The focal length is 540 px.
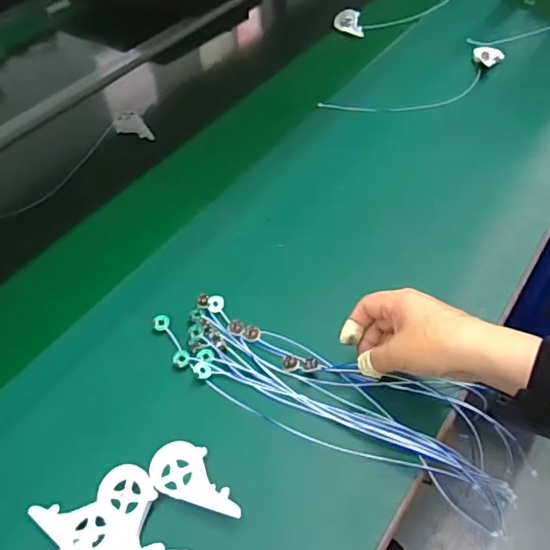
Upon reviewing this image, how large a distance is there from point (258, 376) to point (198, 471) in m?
0.108

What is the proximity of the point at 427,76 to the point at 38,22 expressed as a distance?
100.3 centimetres

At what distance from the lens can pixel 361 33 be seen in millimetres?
1032

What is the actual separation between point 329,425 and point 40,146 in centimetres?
125.9

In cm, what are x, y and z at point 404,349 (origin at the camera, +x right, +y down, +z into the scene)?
(10.4, 6.0, 43.4)

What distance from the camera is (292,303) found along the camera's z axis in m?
0.622

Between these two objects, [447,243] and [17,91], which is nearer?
[447,243]

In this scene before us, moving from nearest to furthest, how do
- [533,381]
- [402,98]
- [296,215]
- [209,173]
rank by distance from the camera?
[533,381] < [296,215] < [209,173] < [402,98]

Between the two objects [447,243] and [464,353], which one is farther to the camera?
[447,243]

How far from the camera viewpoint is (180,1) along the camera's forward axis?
4.613ft

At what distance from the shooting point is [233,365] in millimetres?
540

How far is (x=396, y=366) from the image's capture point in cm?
45.0

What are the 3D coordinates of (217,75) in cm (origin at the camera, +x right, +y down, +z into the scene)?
(-18.0, -62.6, 169.5)

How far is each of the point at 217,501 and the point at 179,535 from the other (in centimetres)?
4.3

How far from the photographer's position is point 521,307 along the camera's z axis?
1211 mm

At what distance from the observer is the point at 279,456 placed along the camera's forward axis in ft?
1.587

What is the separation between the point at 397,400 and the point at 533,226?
303mm

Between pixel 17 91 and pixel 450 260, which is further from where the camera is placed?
pixel 17 91

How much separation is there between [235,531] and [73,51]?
1.359 m

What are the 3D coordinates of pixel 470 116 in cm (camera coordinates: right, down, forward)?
(30.3, -24.6, 83.9)

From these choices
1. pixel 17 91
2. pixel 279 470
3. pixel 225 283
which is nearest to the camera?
pixel 279 470

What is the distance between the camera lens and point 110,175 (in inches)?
59.55

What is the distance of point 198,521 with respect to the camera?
449 millimetres
